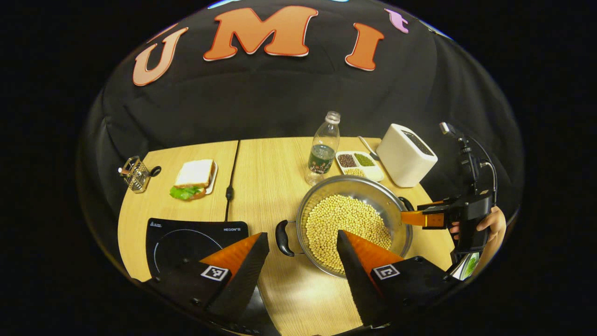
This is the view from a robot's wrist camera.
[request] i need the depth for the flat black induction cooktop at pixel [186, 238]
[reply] 20.2 cm.
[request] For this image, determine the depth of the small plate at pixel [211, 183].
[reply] 35.8 cm.
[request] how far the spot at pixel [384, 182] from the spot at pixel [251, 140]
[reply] 52.0 cm.
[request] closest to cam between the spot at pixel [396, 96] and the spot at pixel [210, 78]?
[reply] The spot at pixel [210, 78].
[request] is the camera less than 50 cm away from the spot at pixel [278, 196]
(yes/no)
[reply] Yes.
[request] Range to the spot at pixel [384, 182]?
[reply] 43.0 cm.
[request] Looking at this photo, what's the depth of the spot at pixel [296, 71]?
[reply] 35.2 cm.
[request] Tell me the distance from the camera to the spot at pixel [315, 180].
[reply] 39.4 cm.
